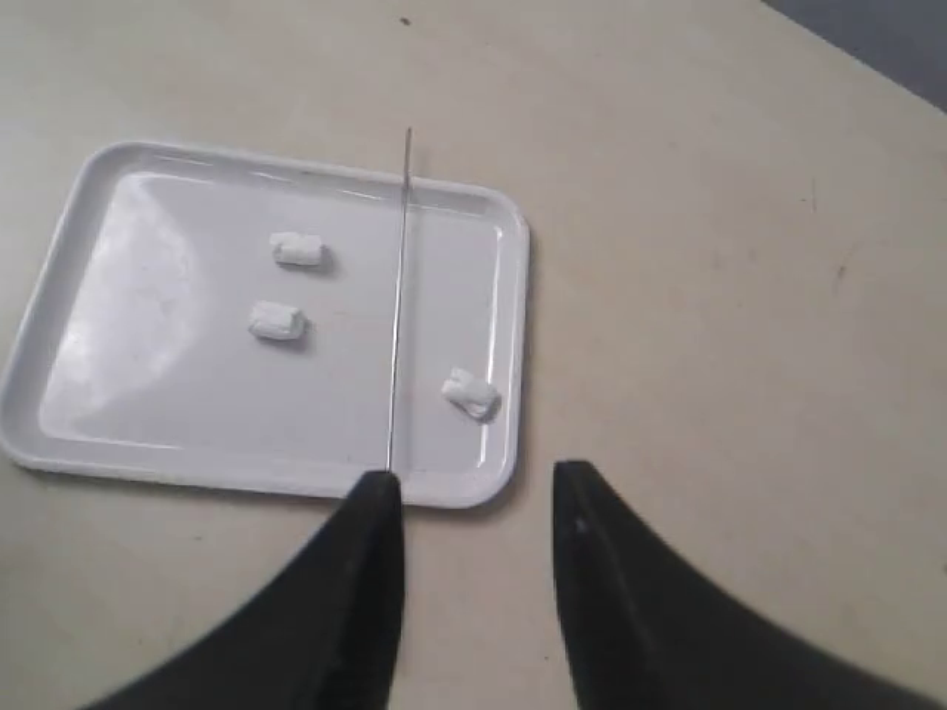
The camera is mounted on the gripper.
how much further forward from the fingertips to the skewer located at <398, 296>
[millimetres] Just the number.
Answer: 303
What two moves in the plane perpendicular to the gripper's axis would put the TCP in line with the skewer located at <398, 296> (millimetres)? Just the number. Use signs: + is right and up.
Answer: [-41, -59]
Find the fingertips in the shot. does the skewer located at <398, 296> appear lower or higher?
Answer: higher
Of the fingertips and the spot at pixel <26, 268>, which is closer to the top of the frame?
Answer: the spot at pixel <26, 268>
